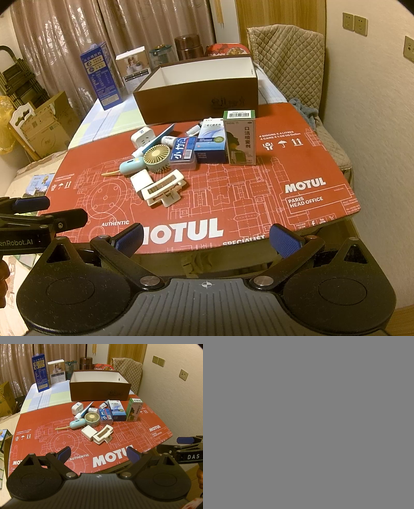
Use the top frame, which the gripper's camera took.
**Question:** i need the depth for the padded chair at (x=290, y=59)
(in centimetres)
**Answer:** 74.7cm

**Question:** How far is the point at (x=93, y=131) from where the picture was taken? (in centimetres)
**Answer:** 61.6cm

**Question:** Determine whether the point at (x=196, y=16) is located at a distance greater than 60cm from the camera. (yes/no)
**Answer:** yes

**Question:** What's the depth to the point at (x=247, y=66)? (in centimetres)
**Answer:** 58.9cm

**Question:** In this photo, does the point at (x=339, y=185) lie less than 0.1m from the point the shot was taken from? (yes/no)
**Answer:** no

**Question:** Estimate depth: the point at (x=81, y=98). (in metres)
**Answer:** 1.560m

